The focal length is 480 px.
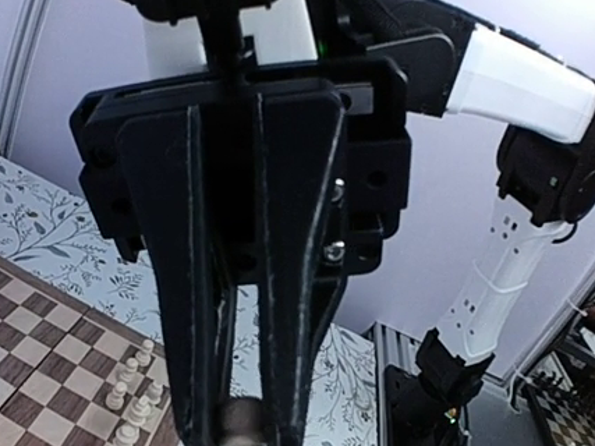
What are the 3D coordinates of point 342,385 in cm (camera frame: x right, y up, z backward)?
(6.1, -21.2, -59.9)

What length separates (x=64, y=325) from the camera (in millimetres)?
424

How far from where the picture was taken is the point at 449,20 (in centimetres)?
21.9

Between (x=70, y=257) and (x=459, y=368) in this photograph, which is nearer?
(x=459, y=368)

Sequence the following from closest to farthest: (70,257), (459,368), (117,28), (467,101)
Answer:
(467,101), (459,368), (70,257), (117,28)

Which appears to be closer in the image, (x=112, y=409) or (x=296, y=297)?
(x=296, y=297)

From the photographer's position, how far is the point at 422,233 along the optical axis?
0.74m

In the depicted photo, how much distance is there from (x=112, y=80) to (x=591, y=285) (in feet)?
2.80

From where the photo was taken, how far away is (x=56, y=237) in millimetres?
578

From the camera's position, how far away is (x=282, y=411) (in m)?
0.08

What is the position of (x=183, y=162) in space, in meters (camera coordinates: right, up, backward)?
(-0.026, 0.014, -0.106)

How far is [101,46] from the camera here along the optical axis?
67.1cm

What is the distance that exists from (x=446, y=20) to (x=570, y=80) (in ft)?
0.49

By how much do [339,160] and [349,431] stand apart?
1.610 feet

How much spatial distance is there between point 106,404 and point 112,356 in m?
0.06

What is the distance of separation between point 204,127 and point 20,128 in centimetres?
78.6

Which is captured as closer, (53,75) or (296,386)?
(296,386)

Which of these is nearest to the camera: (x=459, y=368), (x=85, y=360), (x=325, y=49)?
(x=325, y=49)

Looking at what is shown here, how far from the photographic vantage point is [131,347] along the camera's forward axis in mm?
446

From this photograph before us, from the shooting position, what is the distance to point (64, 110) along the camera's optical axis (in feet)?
2.34

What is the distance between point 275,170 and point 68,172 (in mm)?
760

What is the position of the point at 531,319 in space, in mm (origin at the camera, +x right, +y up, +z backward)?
(410, -163, -751)

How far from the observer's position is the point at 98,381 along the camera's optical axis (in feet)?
1.27
